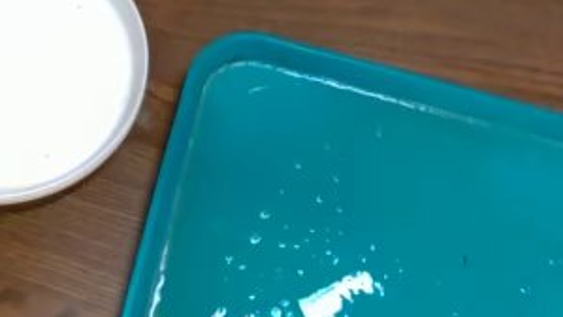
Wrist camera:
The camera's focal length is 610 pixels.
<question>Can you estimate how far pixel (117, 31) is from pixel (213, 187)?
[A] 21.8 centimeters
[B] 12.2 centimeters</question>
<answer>B</answer>
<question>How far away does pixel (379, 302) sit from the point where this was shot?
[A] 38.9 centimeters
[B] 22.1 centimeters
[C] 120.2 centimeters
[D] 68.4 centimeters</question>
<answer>A</answer>
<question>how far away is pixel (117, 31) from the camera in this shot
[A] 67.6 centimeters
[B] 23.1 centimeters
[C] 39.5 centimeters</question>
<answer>C</answer>
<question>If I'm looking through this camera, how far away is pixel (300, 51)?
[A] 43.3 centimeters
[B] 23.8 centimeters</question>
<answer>A</answer>
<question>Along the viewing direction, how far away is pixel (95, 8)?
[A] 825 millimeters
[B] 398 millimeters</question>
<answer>B</answer>
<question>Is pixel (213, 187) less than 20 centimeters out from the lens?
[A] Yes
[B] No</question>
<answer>B</answer>
